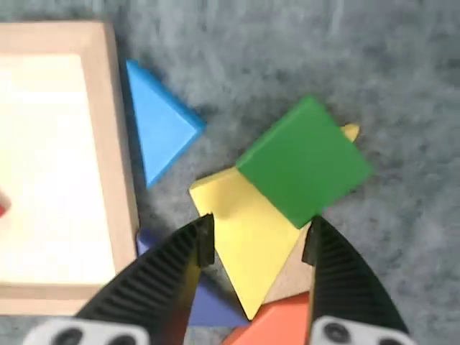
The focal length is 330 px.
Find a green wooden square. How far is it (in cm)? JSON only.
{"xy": [305, 162], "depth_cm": 11.3}
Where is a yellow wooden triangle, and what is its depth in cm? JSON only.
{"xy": [248, 251], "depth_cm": 13.6}
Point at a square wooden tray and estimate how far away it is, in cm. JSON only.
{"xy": [118, 144], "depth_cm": 12.0}
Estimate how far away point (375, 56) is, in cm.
11.4
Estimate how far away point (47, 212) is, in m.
0.137
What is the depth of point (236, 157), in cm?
12.9
